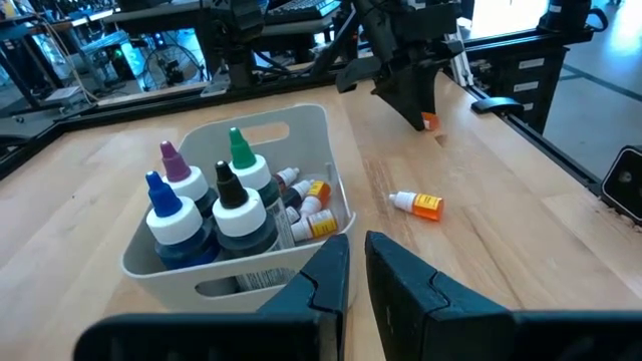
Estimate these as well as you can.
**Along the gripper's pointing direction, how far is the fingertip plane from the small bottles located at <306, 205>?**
6.9 inches

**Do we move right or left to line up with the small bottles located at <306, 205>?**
Left

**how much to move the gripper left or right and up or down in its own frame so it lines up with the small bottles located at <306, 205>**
1.0 inches left, 2.5 inches down

